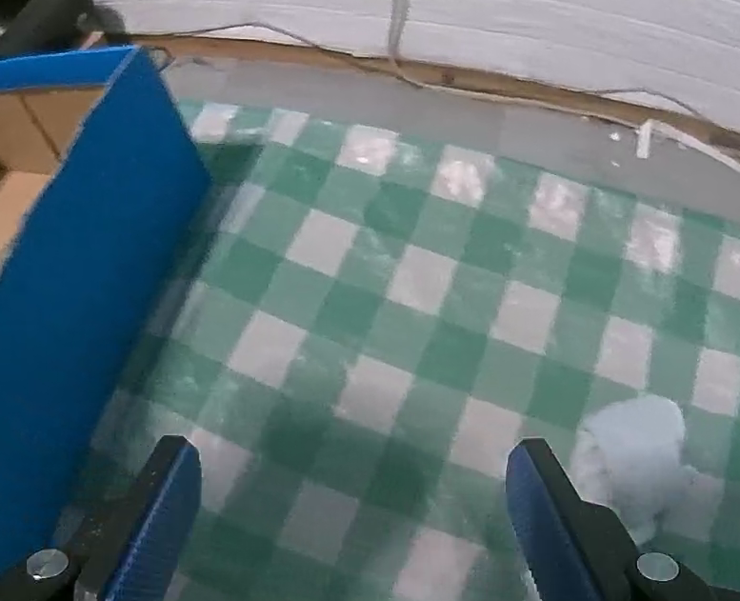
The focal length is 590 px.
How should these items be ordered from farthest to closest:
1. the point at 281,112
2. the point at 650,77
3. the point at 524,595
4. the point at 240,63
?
the point at 240,63, the point at 650,77, the point at 281,112, the point at 524,595

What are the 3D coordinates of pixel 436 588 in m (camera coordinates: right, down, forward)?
(0.032, 0.135, 0.253)

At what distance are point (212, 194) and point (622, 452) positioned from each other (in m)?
0.275

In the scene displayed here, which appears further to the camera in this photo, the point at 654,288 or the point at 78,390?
the point at 654,288

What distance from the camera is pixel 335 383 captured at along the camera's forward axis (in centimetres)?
30.0

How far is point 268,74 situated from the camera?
992 mm

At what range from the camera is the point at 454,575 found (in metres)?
0.256

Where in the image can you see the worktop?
(471,305)

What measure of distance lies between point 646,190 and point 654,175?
3.6cm

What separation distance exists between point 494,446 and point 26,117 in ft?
1.210

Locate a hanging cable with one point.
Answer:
(397, 0)

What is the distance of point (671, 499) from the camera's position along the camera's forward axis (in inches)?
9.92

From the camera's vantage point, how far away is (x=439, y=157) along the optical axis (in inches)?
13.67

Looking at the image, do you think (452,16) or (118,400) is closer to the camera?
(118,400)

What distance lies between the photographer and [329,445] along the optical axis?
0.937ft

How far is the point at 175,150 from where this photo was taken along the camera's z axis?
0.319m

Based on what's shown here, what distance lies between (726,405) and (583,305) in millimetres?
102

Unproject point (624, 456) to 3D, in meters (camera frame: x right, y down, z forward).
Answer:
(0.114, 0.069, 0.239)

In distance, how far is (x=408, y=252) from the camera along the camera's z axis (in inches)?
13.05

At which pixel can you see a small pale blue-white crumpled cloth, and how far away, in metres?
[638, 462], 0.236 metres
